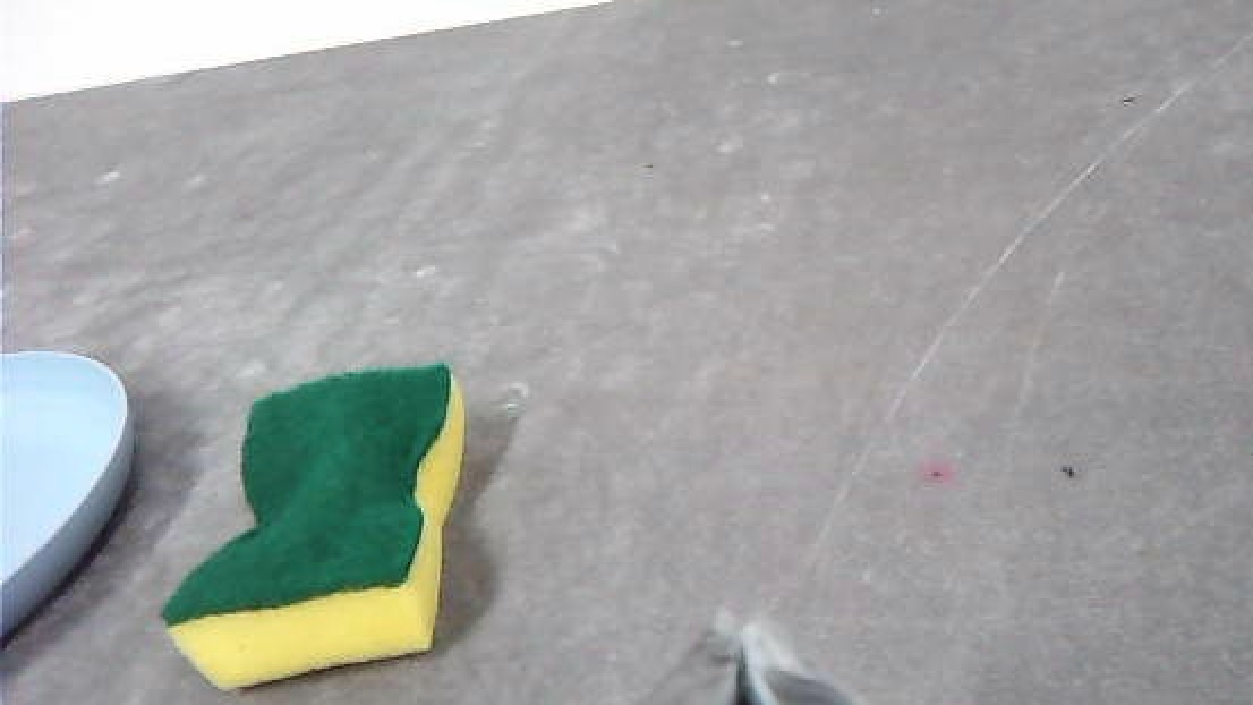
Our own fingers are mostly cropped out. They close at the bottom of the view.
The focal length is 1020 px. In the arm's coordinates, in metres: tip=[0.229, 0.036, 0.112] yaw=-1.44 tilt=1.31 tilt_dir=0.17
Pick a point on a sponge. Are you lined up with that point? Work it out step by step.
Sponge: pixel (336, 517)
Going straight down, the gripper lands: below the image
Error right in the image ≈ -0.123 m
Error up in the image ≈ 0.135 m
Image right, in the arm's axes = (cos(yaw), sin(yaw)) = (cos(-1.44), sin(-1.44)) = (0.130, -0.991)
Image up, in the arm's axes = (-sin(yaw), cos(yaw)) = (0.991, 0.130)
Move = error right × image right + error up × image up = -0.123 × (0.130, -0.991) + 0.135 × (0.991, 0.130) = (0.118, 0.139) m
New position = tip + move = (0.229, 0.036) + (0.118, 0.139) = (0.347, 0.175) m
Length of the move = √(0.118² + 0.139²) = 0.182 m
Lined up (within 0.02 m)? 0.182 ≥ 0.02, so no
